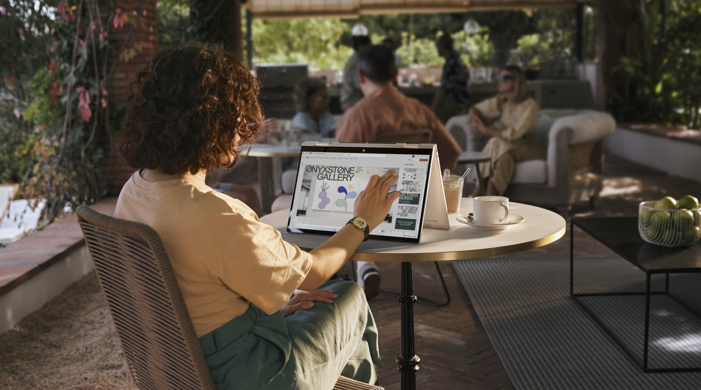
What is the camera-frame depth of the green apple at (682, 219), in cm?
257.2
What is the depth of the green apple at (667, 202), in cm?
262.8
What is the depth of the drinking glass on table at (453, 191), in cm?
212.1
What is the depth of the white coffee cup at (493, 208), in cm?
187.4
